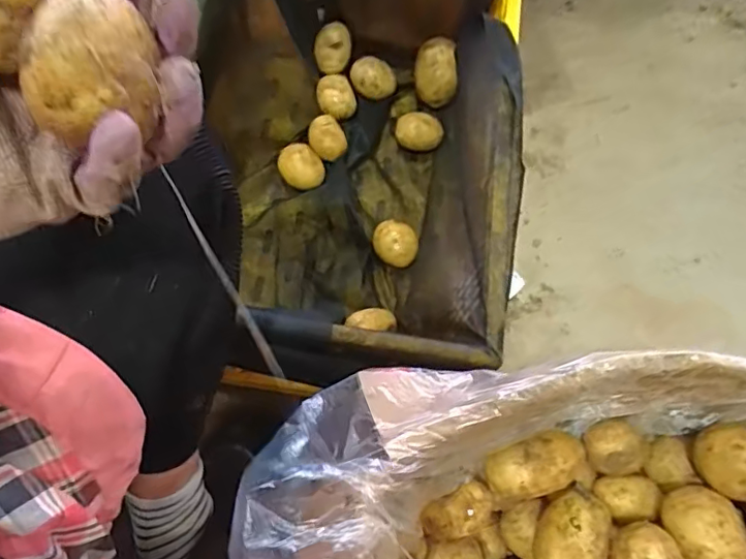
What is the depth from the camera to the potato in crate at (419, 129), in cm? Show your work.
Opposite edges: (394, 131), (444, 131)
Actual size across the line of sight ≈ 7.4 cm
Size in pixels = 444 − 394 = 50 px
Focal length ≈ 590 px
Distance = focal length × actual size / size in pixels = 590 × 7.4 / 50 = 87.3 cm
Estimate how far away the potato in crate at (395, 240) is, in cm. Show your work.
Opposite edges: (395, 219), (395, 268)
Actual size across the line of sight ≈ 6.7 cm
Size in pixels = 268 − 219 = 49 px
Distance = focal length × actual size / size in pixels = 590 × 6.7 / 49 = 80.7 cm
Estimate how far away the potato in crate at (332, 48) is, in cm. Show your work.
Opposite edges: (333, 21), (333, 74)
Actual size across the line of sight ≈ 7.8 cm
Size in pixels = 74 − 21 = 53 px
Distance = focal length × actual size / size in pixels = 590 × 7.8 / 53 = 86.8 cm
